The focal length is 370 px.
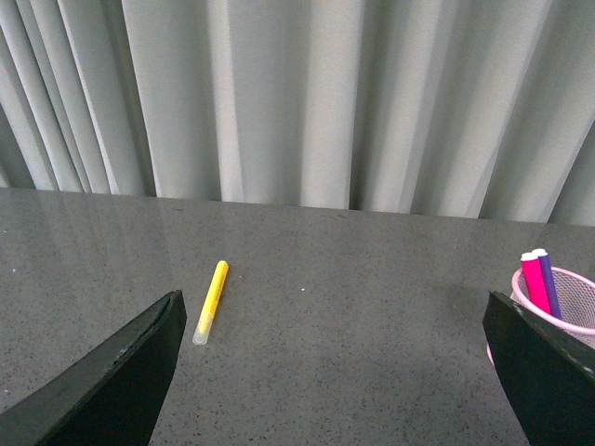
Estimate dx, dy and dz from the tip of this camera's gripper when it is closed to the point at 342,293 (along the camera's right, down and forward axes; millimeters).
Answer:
(49, 63, 379)

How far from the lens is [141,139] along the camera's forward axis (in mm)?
656

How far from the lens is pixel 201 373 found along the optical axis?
0.369 m

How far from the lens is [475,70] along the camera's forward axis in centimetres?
56.6

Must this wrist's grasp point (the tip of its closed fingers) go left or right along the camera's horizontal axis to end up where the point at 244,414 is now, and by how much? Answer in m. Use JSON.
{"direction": "left", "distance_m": 0.057}

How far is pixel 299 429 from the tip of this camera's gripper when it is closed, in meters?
0.271

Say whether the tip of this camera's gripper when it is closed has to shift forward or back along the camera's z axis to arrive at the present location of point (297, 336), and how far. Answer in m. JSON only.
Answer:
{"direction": "forward", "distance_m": 0.313}

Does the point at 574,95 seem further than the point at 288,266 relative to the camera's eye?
Yes

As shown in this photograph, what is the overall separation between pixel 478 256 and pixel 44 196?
2.502ft

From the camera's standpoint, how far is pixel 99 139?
0.611 m

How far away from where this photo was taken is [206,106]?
2.029 ft

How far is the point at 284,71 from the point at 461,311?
16.89 inches

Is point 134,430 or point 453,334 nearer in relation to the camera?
point 134,430

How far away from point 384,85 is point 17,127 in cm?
61.6

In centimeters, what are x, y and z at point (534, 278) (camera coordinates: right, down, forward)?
(23.3, 4.9, 36.2)

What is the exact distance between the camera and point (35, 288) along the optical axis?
468 mm

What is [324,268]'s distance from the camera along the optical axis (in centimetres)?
52.7

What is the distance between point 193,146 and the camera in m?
0.649

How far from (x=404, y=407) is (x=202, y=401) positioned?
7.47 inches

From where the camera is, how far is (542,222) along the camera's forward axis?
674 millimetres

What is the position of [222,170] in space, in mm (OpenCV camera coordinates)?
(-133, -103, 660)

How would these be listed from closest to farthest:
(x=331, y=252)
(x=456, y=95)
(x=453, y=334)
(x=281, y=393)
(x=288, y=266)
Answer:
1. (x=281, y=393)
2. (x=453, y=334)
3. (x=288, y=266)
4. (x=331, y=252)
5. (x=456, y=95)

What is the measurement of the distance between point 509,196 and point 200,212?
0.563 metres

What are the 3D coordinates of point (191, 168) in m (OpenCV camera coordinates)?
(-0.190, -0.108, 0.669)

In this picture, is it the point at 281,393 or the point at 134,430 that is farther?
the point at 281,393

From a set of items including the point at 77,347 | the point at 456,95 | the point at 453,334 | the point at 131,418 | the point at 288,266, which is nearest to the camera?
the point at 131,418
